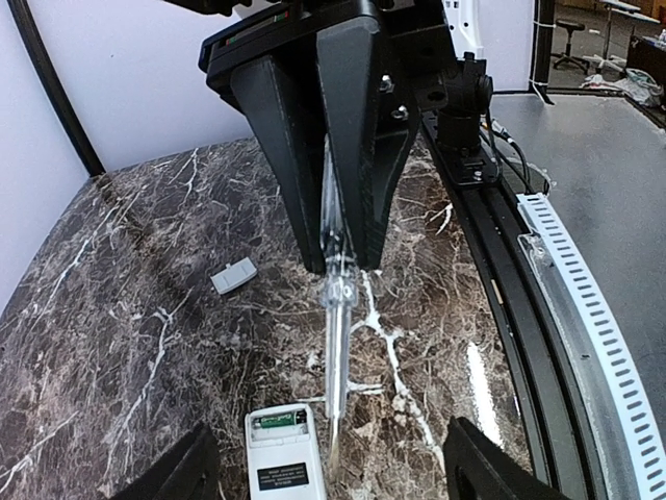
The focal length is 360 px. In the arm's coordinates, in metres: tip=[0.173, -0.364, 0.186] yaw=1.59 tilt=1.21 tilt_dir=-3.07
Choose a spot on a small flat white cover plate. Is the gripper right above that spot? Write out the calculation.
Small flat white cover plate: pixel (234, 275)
Going straight down, the gripper lands at: (366, 497)
Offset right in the picture ≈ -0.129 m
Offset up in the picture ≈ 0.229 m
Picture right, in the arm's axes = (cos(yaw), sin(yaw)) = (cos(1.59), sin(1.59)) = (-0.019, 1.000)
Picture up, in the arm's axes = (-sin(yaw), cos(yaw)) = (-1.000, -0.019)
Move = offset right × picture right + offset up × picture up = -0.129 × (-0.019, 1.000) + 0.229 × (-1.000, -0.019) = (-0.227, -0.133) m
New position = tip + move = (0.173, -0.364) + (-0.227, -0.133) = (-0.054, -0.497) m
Length of the move = √((-0.227)² + (-0.133)²) = 0.263 m
Lined up (within 0.02 m)? 0.263 ≥ 0.02, so no
